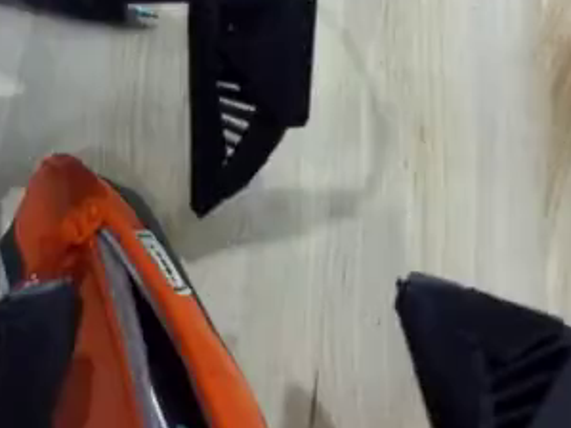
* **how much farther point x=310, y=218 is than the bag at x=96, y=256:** 133 millimeters
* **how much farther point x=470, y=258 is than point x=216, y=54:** 156 millimeters
